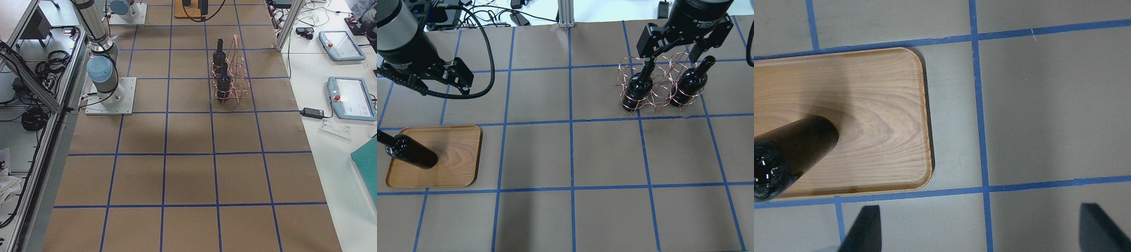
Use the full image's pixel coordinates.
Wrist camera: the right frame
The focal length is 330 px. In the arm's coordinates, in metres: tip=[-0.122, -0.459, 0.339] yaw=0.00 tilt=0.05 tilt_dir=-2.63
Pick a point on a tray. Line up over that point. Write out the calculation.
Tray: at (888, 87)
Spot straight below the gripper: (970, 103)
Offset right in the image ~ -0.126 m
Offset up in the image ~ 0.025 m
Image right, in the arm's axes = (cos(yaw), sin(yaw)) = (cos(0.00), sin(0.00)) = (1.000, 0.000)
Image up, in the arm's axes = (-sin(yaw), cos(yaw)) = (0.000, 1.000)
Move = offset right * image right + offset up * image up = -0.126 * (1.000, 0.000) + 0.025 * (0.000, 1.000) = (-0.126, 0.025) m
New position = tip + move = (-0.122, -0.459) + (-0.126, 0.025) = (-0.248, -0.434) m
Distance to move = sqrt((-0.126)**2 + 0.025**2) = 0.128 m
Lined up already (within 0.02 m)? 0.128 >= 0.02, so no
